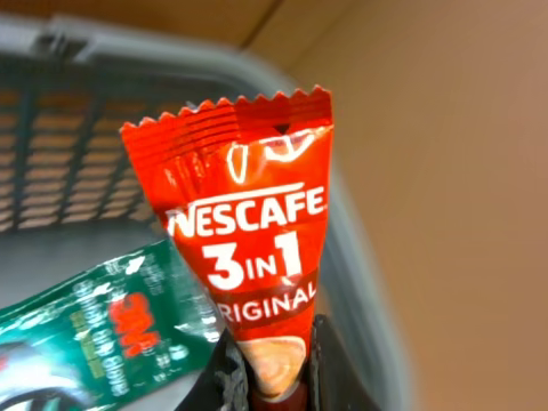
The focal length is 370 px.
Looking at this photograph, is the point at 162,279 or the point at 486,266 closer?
the point at 162,279

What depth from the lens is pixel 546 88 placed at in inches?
14.45

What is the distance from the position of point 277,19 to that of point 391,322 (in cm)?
43.4

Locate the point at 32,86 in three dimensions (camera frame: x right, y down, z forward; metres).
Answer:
(-0.134, -0.066, 0.210)

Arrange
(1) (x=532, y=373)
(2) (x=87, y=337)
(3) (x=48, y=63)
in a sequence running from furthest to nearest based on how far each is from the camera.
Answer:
(1) (x=532, y=373) > (2) (x=87, y=337) > (3) (x=48, y=63)

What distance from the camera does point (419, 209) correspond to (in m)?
0.50

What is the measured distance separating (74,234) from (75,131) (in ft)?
0.57

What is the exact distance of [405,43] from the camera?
1.523 feet

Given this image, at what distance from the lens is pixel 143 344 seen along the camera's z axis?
0.36 m

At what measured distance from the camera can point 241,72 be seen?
27.5 cm

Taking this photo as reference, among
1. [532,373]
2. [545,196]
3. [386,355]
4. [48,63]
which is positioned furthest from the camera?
[532,373]

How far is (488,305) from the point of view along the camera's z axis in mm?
456

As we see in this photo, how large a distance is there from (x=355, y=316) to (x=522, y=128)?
0.978 ft

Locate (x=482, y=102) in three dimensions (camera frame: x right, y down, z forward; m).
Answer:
(0.239, -0.119, 0.413)

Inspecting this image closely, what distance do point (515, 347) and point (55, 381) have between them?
0.50 metres

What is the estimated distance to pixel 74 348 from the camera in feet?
1.10

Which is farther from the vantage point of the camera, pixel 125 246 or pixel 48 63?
pixel 125 246

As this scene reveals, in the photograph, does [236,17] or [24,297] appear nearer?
[24,297]

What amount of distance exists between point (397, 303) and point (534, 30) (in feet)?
1.27

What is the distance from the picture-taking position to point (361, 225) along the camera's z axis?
0.57 m

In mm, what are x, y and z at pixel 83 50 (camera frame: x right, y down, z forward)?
(-102, -83, 203)

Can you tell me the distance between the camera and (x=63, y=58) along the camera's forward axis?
20.0 centimetres

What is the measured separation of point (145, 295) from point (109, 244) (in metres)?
0.08
